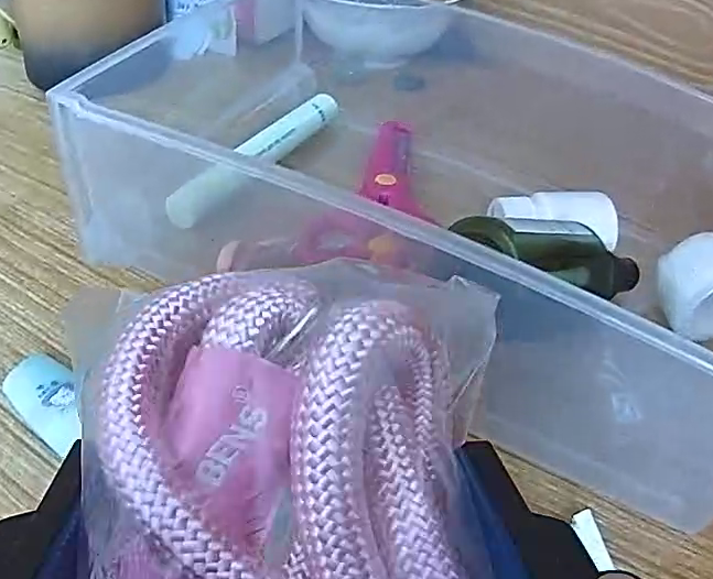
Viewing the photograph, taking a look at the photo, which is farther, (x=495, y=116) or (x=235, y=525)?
(x=495, y=116)

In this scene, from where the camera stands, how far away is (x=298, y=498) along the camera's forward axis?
0.325 ft

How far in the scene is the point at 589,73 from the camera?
0.272 metres

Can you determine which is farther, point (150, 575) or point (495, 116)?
point (495, 116)

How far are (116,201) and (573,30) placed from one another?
304 millimetres

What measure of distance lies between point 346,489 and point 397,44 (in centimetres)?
25.9

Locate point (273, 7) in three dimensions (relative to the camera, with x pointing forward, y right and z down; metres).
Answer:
(0.300, -0.037, -0.133)

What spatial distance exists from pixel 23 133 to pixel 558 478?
30.5 cm

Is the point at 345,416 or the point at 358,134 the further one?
the point at 358,134

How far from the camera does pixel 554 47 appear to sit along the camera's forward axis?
0.895 ft

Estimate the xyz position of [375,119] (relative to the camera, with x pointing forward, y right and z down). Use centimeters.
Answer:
(34.2, 1.1, -8.7)

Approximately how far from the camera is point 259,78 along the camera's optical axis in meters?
0.317

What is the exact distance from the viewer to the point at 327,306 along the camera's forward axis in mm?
113

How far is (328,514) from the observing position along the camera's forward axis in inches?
3.81

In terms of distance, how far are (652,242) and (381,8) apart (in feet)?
0.547

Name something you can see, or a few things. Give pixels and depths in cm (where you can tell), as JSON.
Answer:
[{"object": "white roll", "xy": [705, 286], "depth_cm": 23.1}, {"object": "dark bottle", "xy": [546, 242], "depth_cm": 24.1}, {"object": "pale green tube", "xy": [254, 160], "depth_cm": 18.7}, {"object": "clear plastic bin", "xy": [711, 429]}]

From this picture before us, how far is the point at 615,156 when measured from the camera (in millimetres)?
290

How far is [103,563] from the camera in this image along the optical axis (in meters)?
0.094
